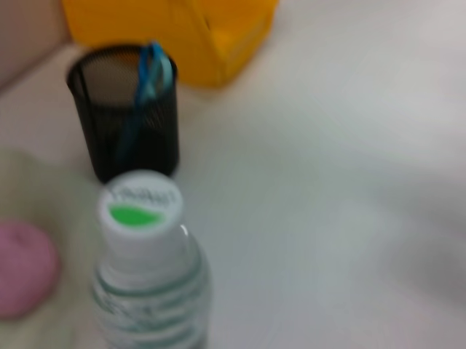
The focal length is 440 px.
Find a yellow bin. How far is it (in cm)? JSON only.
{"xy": [211, 36], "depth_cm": 42.4}
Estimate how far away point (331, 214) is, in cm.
38.8
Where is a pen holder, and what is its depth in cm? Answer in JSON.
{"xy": [103, 79], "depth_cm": 37.3}
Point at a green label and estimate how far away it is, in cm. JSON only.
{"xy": [132, 216], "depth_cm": 16.4}
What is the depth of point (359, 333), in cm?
32.0
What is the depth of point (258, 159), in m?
0.43
